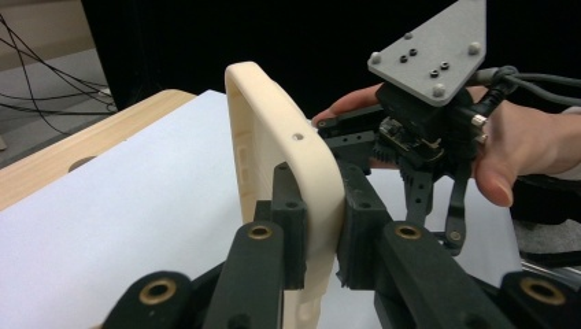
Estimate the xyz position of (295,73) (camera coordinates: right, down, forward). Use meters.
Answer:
(0.019, -0.329, 1.068)

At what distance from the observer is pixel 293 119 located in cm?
10.0

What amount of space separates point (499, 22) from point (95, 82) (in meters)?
2.098

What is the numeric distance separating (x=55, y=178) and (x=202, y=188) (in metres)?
0.189

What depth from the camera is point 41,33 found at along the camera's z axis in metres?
1.321

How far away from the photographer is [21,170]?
374 mm

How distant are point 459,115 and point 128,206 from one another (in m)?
0.322

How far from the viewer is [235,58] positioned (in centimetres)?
114.2

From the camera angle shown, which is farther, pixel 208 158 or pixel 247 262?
pixel 208 158

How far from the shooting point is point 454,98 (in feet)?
0.517

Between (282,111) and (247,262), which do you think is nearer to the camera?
(247,262)

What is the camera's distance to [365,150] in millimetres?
214

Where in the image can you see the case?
(311, 176)

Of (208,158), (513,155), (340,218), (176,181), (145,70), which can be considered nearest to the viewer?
(340,218)

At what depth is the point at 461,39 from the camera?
0.516 feet

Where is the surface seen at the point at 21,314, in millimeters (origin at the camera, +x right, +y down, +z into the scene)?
(-206, 115, 227)

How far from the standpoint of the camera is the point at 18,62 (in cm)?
127.6

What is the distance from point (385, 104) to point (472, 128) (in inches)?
1.89
